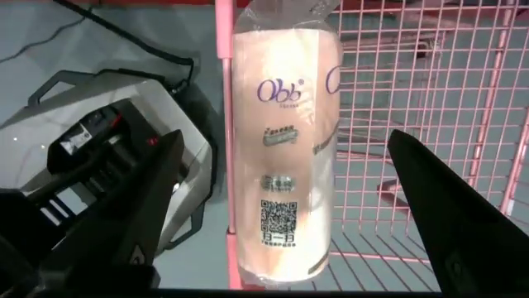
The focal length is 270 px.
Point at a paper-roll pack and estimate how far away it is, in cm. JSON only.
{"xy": [287, 59], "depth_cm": 17.9}
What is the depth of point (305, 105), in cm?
18.5
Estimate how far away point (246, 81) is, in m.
0.190
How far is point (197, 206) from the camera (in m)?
0.826
